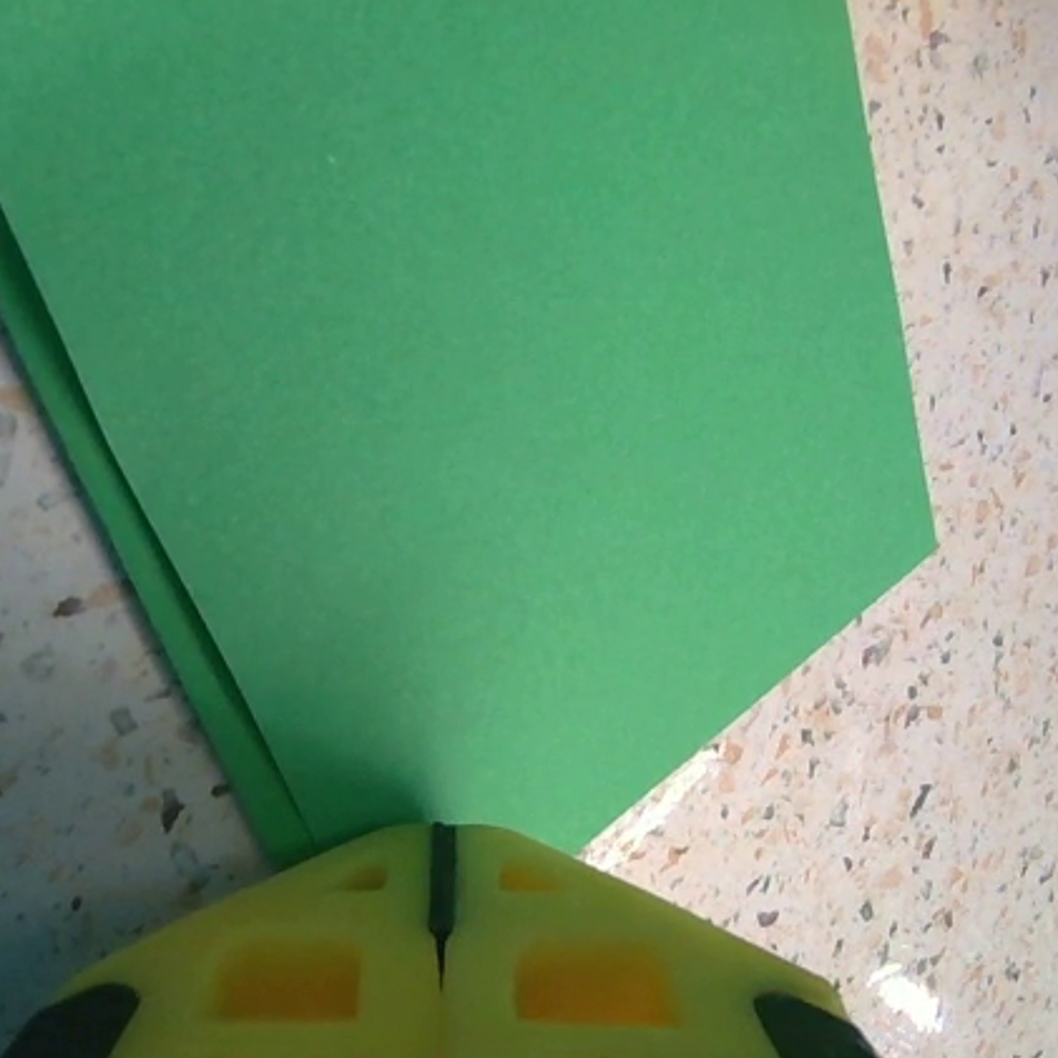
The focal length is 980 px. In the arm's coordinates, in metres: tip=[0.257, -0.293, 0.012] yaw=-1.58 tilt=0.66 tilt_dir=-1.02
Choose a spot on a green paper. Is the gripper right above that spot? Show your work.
Green paper: pixel (456, 250)
Spot straight below the gripper: (427, 871)
Gap right in the image: about 0.001 m
Gap up in the image: about 0.059 m
Image right, in the arm's axes = (cos(yaw), sin(yaw)) = (cos(-1.58), sin(-1.58)) = (-0.009, -1.000)
Image up, in the arm's axes = (-sin(yaw), cos(yaw)) = (1.000, -0.009)
Move = gap right * image right + gap up * image up = 0.001 * (-0.009, -1.000) + 0.059 * (1.000, -0.009) = (0.059, -0.002) m
New position = tip + move = (0.257, -0.293) + (0.059, -0.002) = (0.316, -0.295) m
Length of the move = sqrt(0.059^2 + (-0.002)^2) = 0.059 m
Lined up (within 0.02 m)? 0.059 >= 0.02, so no
